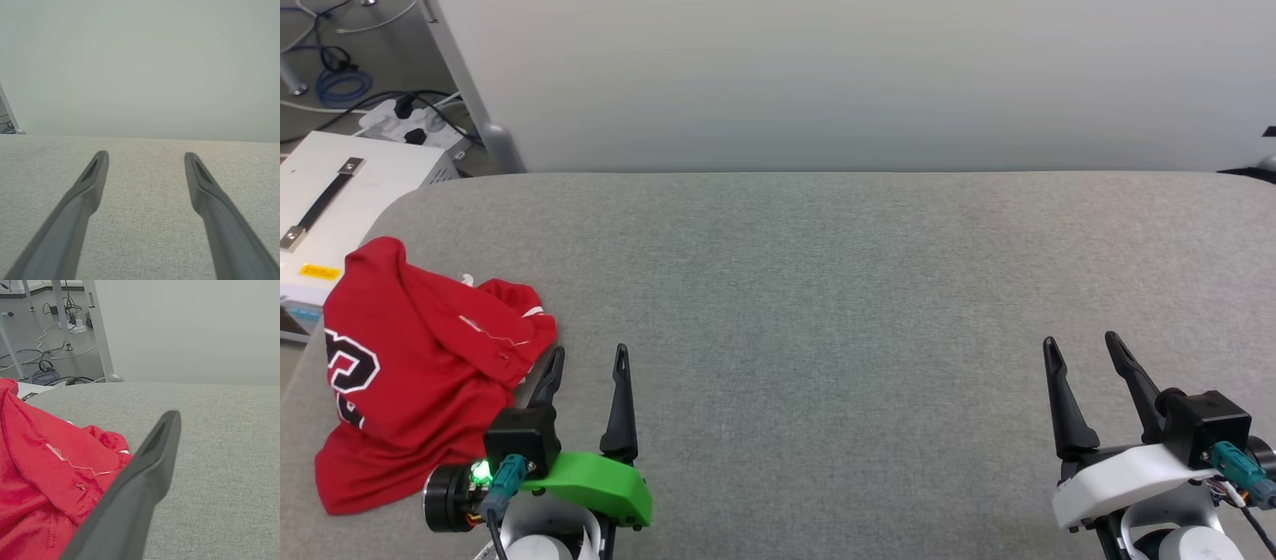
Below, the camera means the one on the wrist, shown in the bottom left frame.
- Please report the distance between the lens and pixel (x=111, y=389). I need it in inches. Round it.
- about 19 inches
- how far away is pixel (x=35, y=555) from the camera in this shot
I need it in inches. Round it.
- about 9 inches
- Please tell me the depth of pixel (x=124, y=317) as seen from the camera. I need it in inches. Round it.
- about 27 inches
- is pixel (x=5, y=338) more distant from the lens than pixel (x=117, y=361)
(Y/N)
- Y
- Depth reading at pixel (x=214, y=413)? I need it in inches. Round it.
- about 14 inches
- Checking: how far is pixel (x=24, y=281) from my camera right now? I need it in inches. Round it.
- about 94 inches
- need distance pixel (x=35, y=555) to pixel (x=117, y=361)
I need it in inches. Round it.
- about 24 inches
